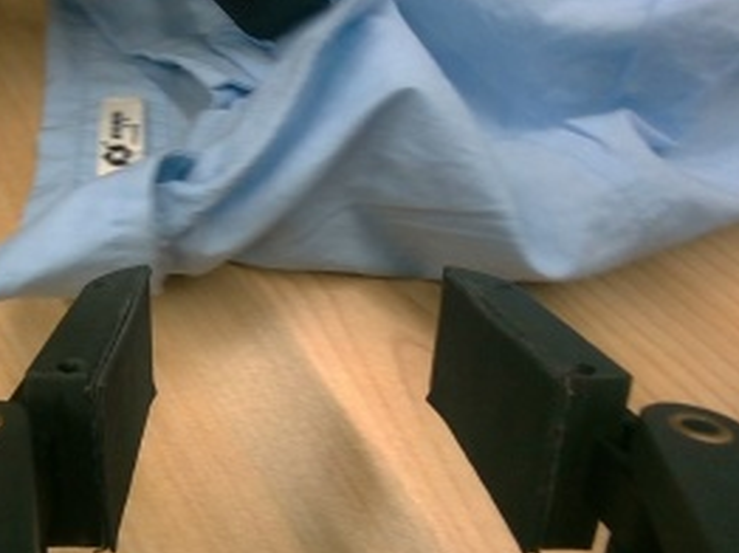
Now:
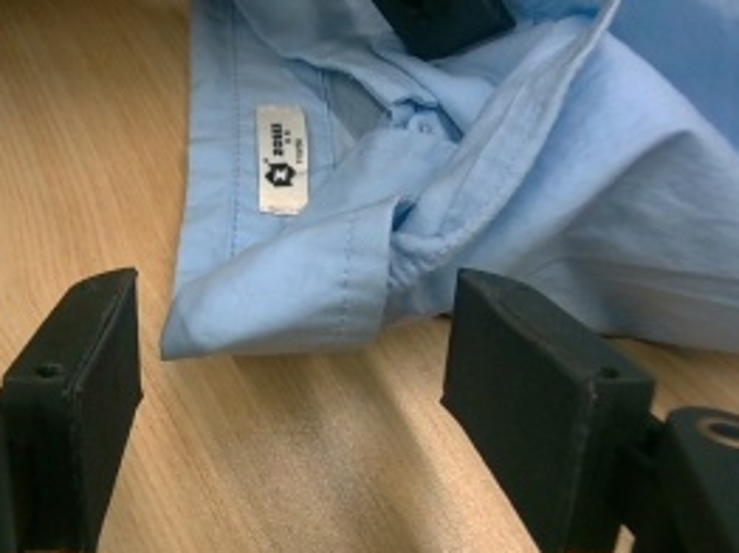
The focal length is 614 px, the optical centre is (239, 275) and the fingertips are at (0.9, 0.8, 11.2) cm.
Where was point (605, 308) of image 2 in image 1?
[391, 250]
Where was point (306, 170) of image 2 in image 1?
[140, 151]
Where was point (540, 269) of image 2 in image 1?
[331, 217]
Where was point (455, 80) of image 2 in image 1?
[271, 65]
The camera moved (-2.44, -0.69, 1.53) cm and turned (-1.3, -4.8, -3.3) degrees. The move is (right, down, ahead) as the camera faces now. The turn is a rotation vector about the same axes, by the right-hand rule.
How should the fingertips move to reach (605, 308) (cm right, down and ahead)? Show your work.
Match in image 1: (391, 250)
Lens distortion: small
Corrected for the turn = (391, 250) rotated by (1.3, 4.8, 3.3) degrees = (449, 246)
Parallax in x = 449 − 605 = -156 px
Pixels from centre = 449 − 239 = 210 px
Depth = (focal length × move right − pixels from centre × move ahead) / parallax = (614 × (-2.44) − 210 × 1.53) / (-156) = (-1498.16 − 321.3) / (-156) = -1819.46 / (-156) = 11.7 cm
Right of the camera = (x − centre x) × depth / focal length = (605 − 239) × 11.7 / 614 = 7.0 cm
Down from the camera = (y − centre y) × depth / focal length = (308 − 275) × 11.7 / 614 = 0.6 cm
From the fingertips = (right, down, depth) − fingertips = (7.0, 0.6, 11.7) − (0.9, 0.8, 11.2) = (6.1, -0.2, 0.5) cm
Would closing now pinch that exact spot? no
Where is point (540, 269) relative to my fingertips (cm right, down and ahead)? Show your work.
Match in image 1: (331, 217)
Lens distortion: small
Corrected for the turn = (331, 217) rotated by (1.3, 4.8, 3.3) degrees = (388, 209)
Parallax in x = 388 − 540 = -152 px
Pixels from centre = 388 − 239 = 149 px
Depth = (focal length × move right − pixels from centre × move ahead) / parallax = (614 × (-2.44) − 149 × 1.53) / (-152) = (-1498.16 − 227.97) / (-152) = -1726.13 / (-152) = 11.4 cm
Right of the camera = (x − centre x) × depth / focal length = (540 − 239) × 11.4 / 614 = 5.6 cm
Down from the camera = (y − centre y) × depth / focal length = (269 − 275) × 11.4 / 614 = -0.1 cm
From the fingertips = (right, down, depth) − fingertips = (5.6, -0.1, 11.4) − (0.9, 0.8, 11.2) = (4.7, -0.9, 0.2) cm
Would closing now pinch that exact spot? maybe
